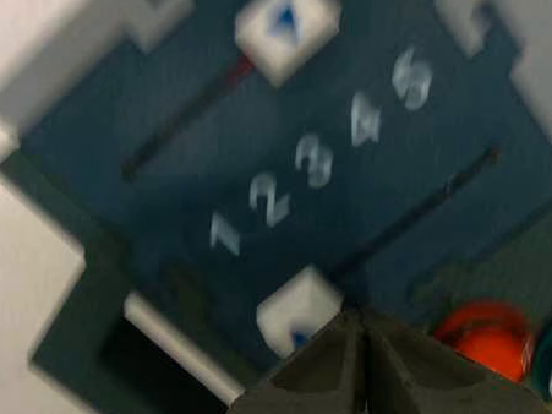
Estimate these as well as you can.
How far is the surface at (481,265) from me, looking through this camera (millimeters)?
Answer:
141 millimeters
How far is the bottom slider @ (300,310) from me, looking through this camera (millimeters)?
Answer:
145 millimeters
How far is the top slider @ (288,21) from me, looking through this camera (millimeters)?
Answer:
108 millimeters
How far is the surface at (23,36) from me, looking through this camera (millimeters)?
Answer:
208 millimeters
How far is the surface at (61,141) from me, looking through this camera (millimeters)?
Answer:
131 millimeters
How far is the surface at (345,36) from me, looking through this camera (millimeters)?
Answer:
123 millimeters
